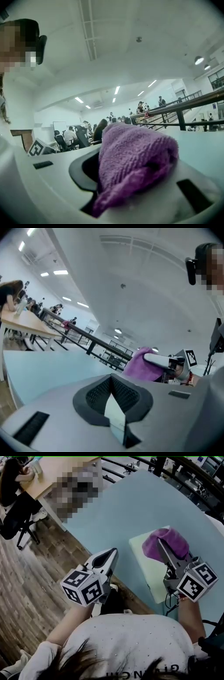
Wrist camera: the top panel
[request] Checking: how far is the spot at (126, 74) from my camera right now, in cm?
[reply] 222.4 centimetres from the camera.
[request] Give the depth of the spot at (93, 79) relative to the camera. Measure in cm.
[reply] About 211.4 centimetres.
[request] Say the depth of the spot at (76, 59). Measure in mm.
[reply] The camera is 1905 millimetres from the spot at (76, 59).
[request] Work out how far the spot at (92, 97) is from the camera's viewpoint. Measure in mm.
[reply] 4330 millimetres from the camera.
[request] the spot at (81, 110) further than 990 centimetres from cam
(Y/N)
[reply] N
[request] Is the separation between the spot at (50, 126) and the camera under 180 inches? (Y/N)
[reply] Y
